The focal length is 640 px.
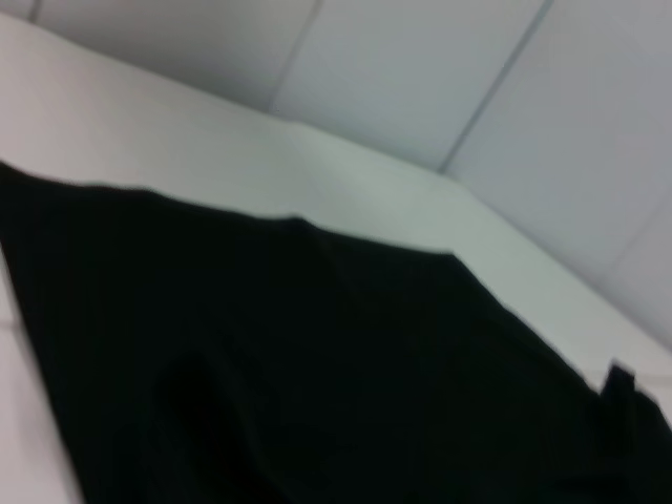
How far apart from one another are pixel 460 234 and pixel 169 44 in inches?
18.83

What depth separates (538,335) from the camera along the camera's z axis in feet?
2.151

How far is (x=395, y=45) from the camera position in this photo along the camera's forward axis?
40.86 inches

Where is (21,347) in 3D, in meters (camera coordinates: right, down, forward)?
(-0.146, 0.043, 0.306)

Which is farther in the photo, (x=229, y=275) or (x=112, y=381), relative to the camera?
(x=229, y=275)

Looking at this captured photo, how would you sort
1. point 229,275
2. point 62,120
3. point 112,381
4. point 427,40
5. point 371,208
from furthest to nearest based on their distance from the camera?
point 427,40 → point 371,208 → point 62,120 → point 229,275 → point 112,381

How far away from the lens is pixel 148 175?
549 millimetres

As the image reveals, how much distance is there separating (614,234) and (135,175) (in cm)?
75.3

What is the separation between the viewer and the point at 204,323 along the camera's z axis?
39.3 cm

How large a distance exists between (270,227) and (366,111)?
1.862ft

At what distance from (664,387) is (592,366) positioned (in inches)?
5.00

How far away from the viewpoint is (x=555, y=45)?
1095 millimetres

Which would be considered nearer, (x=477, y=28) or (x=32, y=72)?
(x=32, y=72)

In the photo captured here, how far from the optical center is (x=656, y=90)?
0.966 m

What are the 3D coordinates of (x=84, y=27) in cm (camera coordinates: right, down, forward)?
(-31.1, -29.1, 82.4)

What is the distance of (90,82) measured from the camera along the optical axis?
694 mm

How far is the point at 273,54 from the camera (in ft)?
3.146
